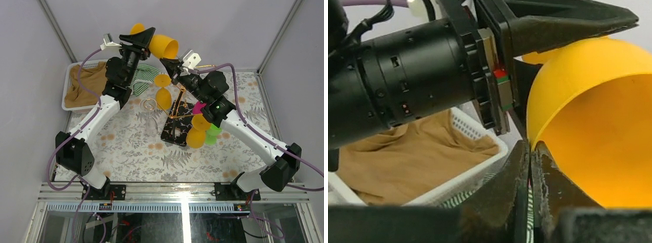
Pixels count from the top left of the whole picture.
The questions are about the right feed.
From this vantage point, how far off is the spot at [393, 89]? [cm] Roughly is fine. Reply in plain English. Seen from the camera, the spot at [393, 89] lies at a depth of 19cm.
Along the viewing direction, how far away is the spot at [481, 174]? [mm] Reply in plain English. From where the picture was taken, the spot at [481, 174] is about 736mm away.
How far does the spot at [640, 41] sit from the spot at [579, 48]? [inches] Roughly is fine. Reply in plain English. The direct distance between the spot at [579, 48] and the spot at [640, 41] works out to 17in.
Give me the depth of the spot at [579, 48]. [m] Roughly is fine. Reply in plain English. From the lens, the spot at [579, 48] is about 0.16m away.
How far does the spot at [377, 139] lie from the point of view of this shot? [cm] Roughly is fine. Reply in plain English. The spot at [377, 139] lies at roughly 76cm from the camera.
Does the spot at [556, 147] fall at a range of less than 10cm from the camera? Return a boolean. False
